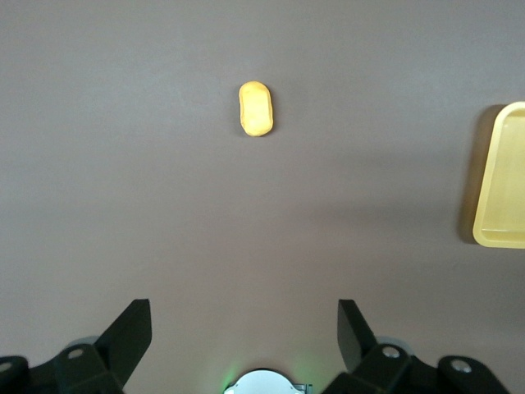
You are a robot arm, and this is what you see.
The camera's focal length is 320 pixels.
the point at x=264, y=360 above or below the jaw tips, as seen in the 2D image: below
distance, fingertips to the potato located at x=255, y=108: 0.418 metres
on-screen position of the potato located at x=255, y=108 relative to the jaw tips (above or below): above
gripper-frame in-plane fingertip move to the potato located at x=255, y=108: left by 0.006 metres; up by 0.181 metres
